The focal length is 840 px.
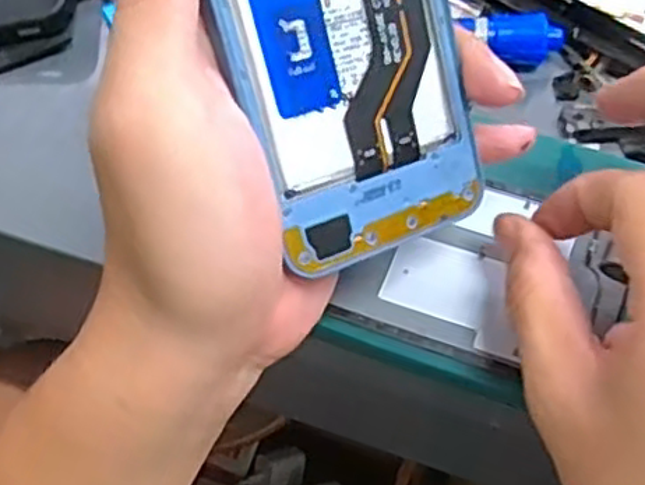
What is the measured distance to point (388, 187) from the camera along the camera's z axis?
263mm

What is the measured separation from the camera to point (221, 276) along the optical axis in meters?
0.221

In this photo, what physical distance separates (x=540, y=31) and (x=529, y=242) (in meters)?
0.123

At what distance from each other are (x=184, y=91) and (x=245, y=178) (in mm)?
26

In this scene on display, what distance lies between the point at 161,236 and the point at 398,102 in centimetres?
8.9

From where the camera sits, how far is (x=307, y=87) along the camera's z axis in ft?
0.810

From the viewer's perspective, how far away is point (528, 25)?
0.355 meters

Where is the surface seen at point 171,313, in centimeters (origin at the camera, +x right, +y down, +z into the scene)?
(-4.1, 2.0, 22.7)

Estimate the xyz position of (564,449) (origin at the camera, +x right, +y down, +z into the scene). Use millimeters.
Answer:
(70, 60, 235)

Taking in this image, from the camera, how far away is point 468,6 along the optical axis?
15.08 inches

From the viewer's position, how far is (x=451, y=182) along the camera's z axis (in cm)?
27.3

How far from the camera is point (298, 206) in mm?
250

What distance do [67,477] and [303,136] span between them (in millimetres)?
138

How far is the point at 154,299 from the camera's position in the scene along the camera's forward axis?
0.229 metres

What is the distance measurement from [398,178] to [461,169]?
0.025 meters

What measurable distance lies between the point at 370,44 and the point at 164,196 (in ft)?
0.271

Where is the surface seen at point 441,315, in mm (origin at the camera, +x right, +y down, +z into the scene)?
(43, 26, 298)

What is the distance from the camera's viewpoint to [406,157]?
0.869ft
